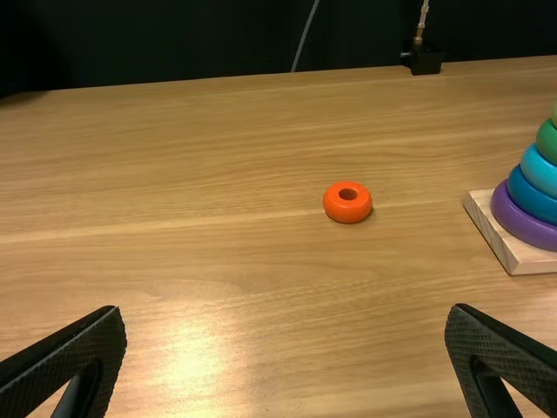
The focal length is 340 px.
Prompt: Judging from the image, how far is the surface at x=55, y=219 from the surface at x=223, y=256? Tell me briefly.
Response: roughly 0.18 m

Prompt: Which is the far one, the surface at x=347, y=277 or the surface at x=132, y=173? Tell me briefly.
Response: The surface at x=132, y=173, by depth.

Prompt: Which has more distance from the camera: the surface at x=269, y=43 or the surface at x=223, y=256? Tell me briefly.
Response: It would be the surface at x=269, y=43.

Prompt: The surface at x=55, y=219 and the surface at x=525, y=246: which one is nearer to the camera? Tell me briefly.
Response: The surface at x=525, y=246 is nearer the lens.

Prompt: What's the z-distance of the surface at x=238, y=78 from the camera? Tell me briefly.
Response: The surface at x=238, y=78 sits about 0.57 m away.

Prompt: The surface at x=525, y=246 and the surface at x=132, y=173: distance? Tell me briefly.
Response: Best guess: 0.37 m.

